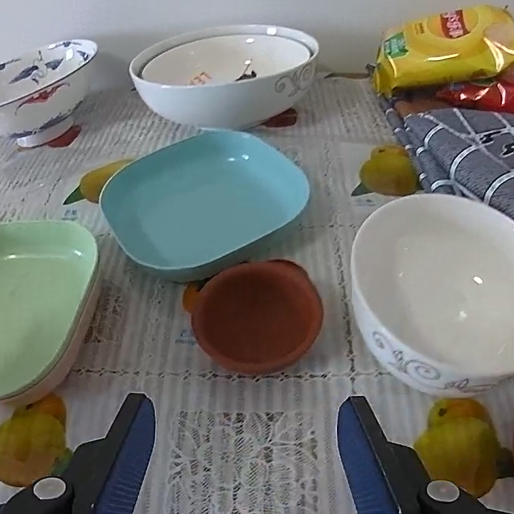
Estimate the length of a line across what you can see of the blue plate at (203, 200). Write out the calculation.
Physical span ≈ 14.4 cm
Edges: (119, 244), (291, 160)
Span in pixels = √((291 - 119)² + (244 - 160)²) = 191 px
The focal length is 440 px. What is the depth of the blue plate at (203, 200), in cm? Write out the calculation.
Depth = focal length × physical span / span in pixels = 440 × 14.4 / 191 = 33.2 cm
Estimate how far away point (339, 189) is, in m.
0.35
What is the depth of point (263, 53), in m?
0.46
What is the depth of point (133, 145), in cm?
41.7
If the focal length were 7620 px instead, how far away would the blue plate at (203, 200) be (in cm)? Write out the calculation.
Depth = focal length × physical span / span in pixels = 7620 × 14.4 / 191 = 574.5 cm
